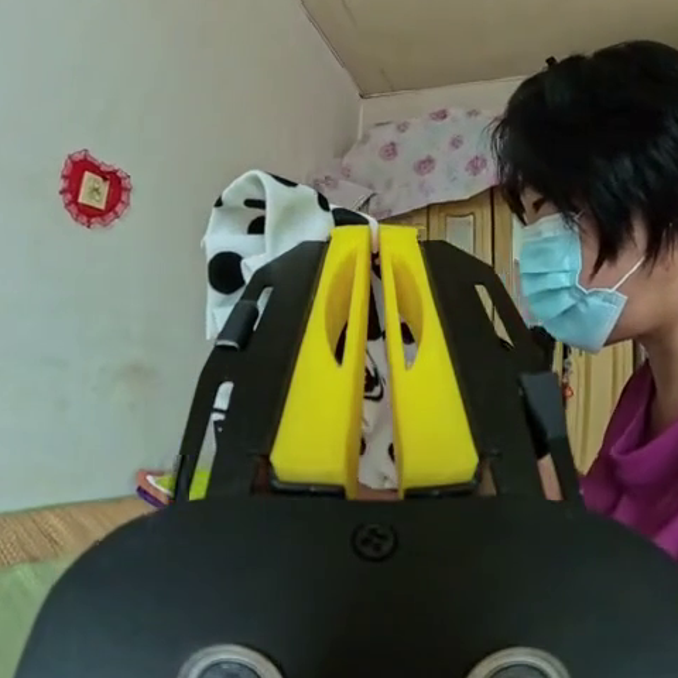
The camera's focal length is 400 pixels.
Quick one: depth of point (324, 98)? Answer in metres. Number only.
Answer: 2.414
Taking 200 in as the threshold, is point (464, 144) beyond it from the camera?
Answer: no
